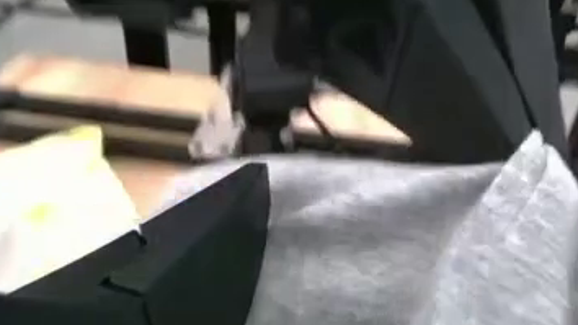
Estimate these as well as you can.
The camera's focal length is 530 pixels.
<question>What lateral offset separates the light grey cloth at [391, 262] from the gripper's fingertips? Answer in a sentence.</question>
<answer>Centering the tool tip on the light grey cloth at [391, 262] calls for a sideways translation of 0.5 centimeters to the left.</answer>
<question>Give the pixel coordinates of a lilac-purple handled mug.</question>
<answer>I don't see the lilac-purple handled mug anywhere in the frame.</answer>
